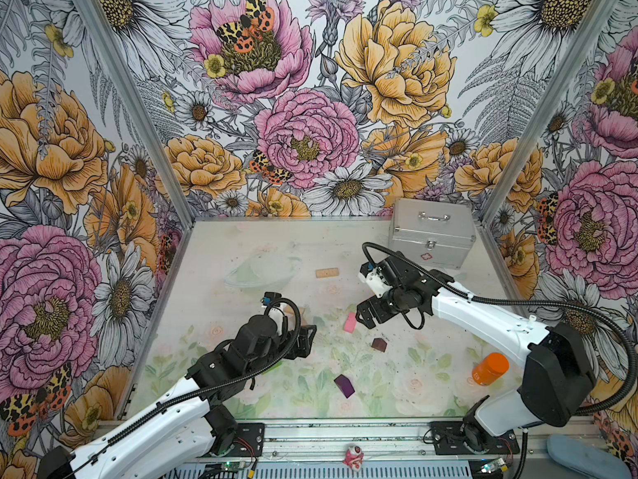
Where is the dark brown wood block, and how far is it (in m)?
(378, 343), 0.895 m
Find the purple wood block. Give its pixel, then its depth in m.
(344, 384), 0.833 m
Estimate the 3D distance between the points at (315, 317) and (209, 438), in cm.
42.9
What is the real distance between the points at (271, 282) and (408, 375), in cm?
50.6
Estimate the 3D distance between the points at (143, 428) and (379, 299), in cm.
52.0
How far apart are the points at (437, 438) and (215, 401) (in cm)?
54.5
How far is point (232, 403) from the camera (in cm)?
80.7
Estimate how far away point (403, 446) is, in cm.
74.8
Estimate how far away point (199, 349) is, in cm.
90.0
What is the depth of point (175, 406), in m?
0.496
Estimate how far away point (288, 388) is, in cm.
83.4
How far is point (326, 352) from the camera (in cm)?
89.7
